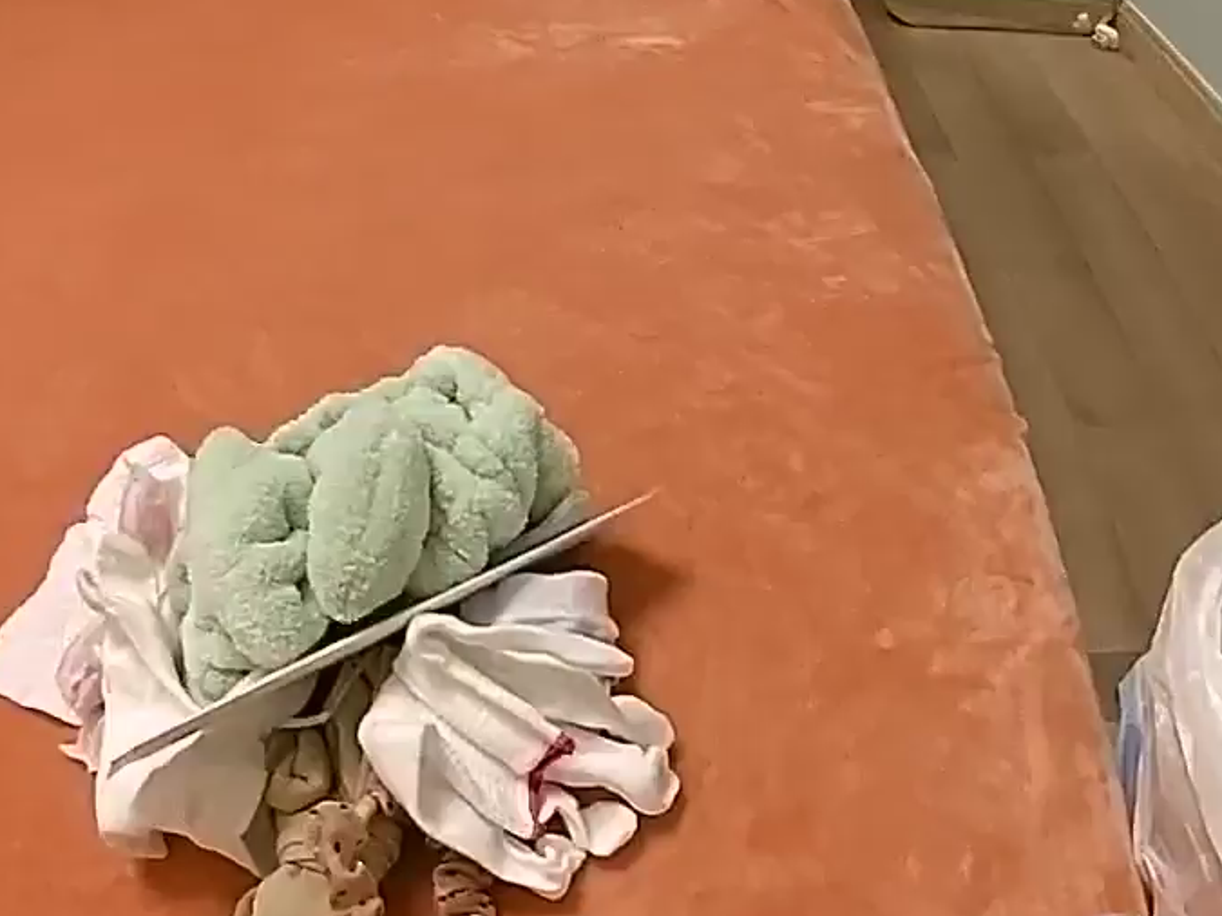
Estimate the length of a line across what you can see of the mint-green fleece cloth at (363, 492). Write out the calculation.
Actual span: about 13.6 cm
Opposite edges: (183, 580), (540, 408)
Span in pixels = sqrt((540 - 183)^2 + (580 - 408)^2) = 396 px
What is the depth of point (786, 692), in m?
0.40
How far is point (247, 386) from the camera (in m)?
0.55
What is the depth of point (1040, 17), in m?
1.81
